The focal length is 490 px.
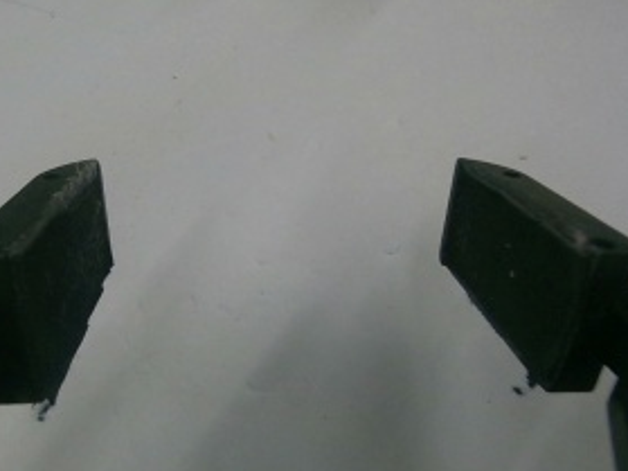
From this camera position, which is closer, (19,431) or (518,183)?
(518,183)

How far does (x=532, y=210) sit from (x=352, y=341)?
0.058 metres

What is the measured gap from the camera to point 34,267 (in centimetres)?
7.1

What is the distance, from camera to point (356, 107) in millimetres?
171

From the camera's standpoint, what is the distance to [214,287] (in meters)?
0.143

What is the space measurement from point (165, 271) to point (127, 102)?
8.8 centimetres

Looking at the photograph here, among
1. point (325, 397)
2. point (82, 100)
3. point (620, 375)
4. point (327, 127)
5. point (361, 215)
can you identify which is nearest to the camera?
point (620, 375)

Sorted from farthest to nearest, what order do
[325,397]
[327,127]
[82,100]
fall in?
[82,100] → [327,127] → [325,397]

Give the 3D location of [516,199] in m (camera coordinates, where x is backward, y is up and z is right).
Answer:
(-0.091, 0.006, 0.035)

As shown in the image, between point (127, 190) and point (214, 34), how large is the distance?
85 mm

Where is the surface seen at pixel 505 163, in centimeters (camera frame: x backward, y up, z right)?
(-14.9, 2.1, 5.5)

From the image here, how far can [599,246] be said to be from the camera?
0.078 meters

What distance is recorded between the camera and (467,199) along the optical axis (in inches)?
4.09

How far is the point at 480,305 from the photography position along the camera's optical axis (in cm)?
10.3

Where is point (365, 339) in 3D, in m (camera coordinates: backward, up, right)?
(-0.128, -0.026, 0.013)

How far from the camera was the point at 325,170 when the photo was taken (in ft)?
0.520

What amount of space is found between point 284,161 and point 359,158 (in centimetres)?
2.5

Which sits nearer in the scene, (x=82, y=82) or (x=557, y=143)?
(x=557, y=143)

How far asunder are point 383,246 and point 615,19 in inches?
4.39

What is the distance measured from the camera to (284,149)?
0.166m

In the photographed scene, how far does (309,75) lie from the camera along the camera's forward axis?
18.3 cm

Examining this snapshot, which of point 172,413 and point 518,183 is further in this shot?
point 172,413
